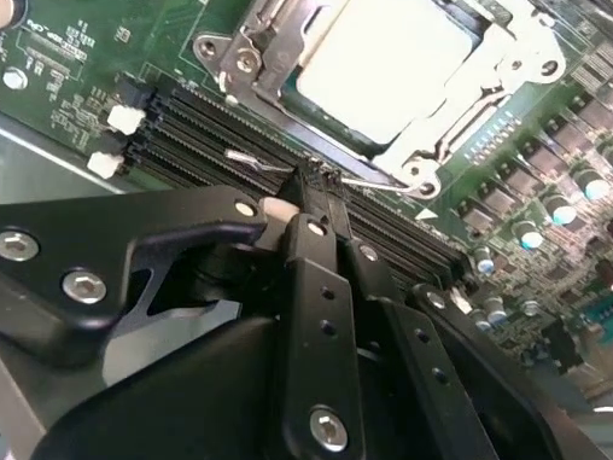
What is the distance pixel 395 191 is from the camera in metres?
0.182

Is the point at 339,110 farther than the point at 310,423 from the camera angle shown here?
Yes

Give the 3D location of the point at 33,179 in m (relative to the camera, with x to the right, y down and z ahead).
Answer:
(-0.095, -0.018, 0.161)

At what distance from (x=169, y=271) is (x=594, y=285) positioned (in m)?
0.190

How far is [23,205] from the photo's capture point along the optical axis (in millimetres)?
75

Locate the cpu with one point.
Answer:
(385, 47)

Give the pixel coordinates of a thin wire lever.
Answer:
(378, 181)

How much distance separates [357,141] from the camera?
0.168m

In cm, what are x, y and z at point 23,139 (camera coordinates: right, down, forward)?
(-10.3, -3.3, 16.7)

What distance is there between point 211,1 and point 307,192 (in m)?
0.066

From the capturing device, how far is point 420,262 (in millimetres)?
203

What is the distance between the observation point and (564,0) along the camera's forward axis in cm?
14.2

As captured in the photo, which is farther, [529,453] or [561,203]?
[561,203]

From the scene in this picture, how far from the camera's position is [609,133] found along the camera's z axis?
168 mm

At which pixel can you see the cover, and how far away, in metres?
(256, 24), 0.142 metres

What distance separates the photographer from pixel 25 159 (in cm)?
16.3

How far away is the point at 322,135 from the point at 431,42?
0.045m

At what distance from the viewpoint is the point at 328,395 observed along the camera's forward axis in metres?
0.069

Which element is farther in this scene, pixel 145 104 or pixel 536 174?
pixel 536 174

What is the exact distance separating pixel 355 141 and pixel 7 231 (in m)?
0.121
